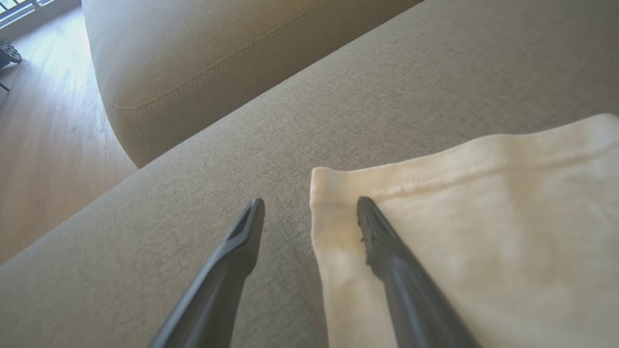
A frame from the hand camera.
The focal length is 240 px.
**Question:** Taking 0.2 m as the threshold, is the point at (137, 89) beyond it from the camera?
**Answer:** yes

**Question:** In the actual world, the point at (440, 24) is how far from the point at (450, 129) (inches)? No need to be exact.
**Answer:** 5

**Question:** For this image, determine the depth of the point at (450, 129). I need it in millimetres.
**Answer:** 124

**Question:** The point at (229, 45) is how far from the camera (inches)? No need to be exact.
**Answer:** 12

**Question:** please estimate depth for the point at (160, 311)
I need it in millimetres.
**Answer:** 106

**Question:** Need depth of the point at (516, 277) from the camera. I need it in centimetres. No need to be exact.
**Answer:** 8

